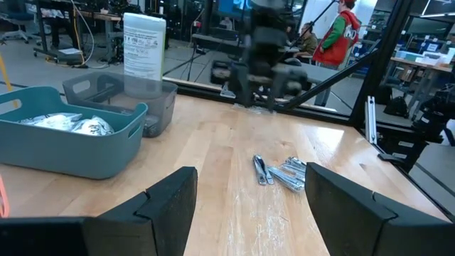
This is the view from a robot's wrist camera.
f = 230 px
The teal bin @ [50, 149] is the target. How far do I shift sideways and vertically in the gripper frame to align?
Left by 24.2 cm, then down by 6.8 cm

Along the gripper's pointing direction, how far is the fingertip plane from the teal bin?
~17.1 cm

